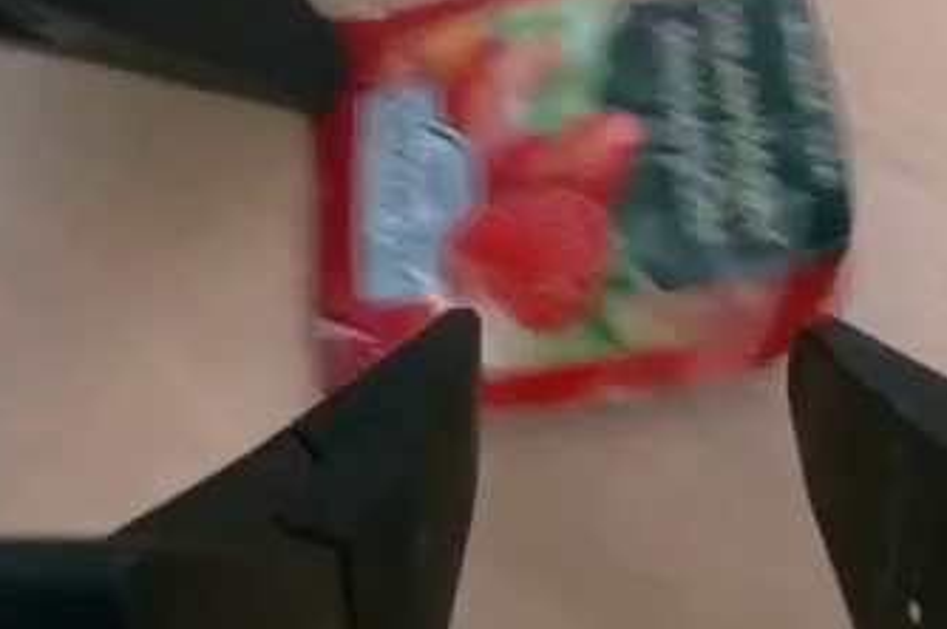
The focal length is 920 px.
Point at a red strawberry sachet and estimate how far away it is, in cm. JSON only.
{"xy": [582, 157], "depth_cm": 13.4}
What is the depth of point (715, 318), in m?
0.126
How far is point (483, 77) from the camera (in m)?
0.140
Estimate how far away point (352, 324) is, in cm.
13.4
